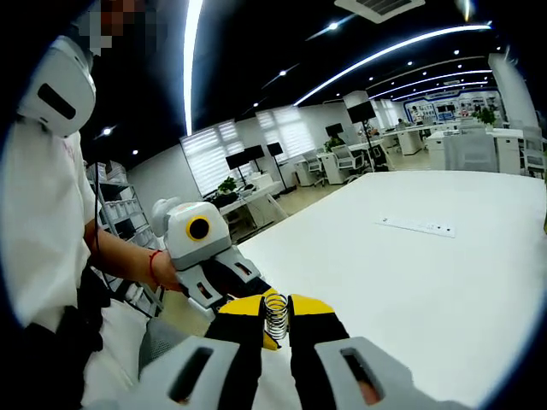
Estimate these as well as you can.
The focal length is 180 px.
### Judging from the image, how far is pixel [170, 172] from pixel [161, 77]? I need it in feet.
8.8 ft

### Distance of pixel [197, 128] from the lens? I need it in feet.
14.0 ft

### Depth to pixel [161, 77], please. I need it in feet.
5.9 ft

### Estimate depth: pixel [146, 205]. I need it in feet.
12.4 ft

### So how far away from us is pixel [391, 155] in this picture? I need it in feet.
15.6 ft

